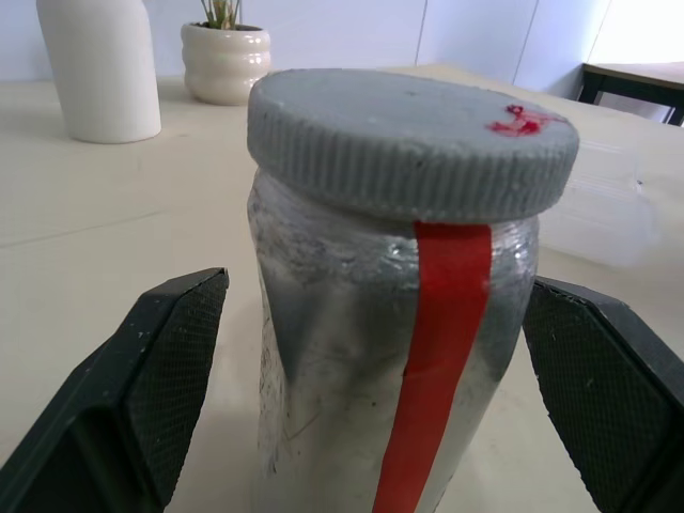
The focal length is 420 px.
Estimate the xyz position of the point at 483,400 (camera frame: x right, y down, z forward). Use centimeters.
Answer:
(2.5, 2.5, 7.3)

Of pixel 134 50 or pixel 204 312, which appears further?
pixel 134 50

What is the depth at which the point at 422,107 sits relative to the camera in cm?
5.9

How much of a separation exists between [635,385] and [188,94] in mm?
507

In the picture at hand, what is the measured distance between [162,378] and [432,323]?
4.3 centimetres

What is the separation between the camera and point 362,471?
70 millimetres

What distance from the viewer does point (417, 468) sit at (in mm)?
72

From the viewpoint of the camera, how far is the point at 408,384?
5.9cm

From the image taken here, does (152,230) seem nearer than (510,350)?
No

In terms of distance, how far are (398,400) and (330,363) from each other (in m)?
0.011

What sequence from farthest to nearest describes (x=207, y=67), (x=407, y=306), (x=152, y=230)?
(x=207, y=67), (x=152, y=230), (x=407, y=306)

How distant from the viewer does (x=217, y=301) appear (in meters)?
0.093

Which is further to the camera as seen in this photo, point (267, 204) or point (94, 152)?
point (94, 152)

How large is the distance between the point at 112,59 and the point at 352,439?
0.348m

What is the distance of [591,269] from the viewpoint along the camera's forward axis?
0.230 m

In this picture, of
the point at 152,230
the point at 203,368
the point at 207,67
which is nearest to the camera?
the point at 203,368

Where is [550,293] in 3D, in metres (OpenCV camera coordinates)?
(0.041, 0.007, 0.082)

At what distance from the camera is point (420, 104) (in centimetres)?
6.0

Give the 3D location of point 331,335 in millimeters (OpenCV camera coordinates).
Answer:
(-1, 11, 60)

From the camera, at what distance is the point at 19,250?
19.3 centimetres

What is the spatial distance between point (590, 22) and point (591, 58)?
0.303ft

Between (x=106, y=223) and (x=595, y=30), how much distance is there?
1223 mm

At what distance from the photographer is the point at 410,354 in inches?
2.36
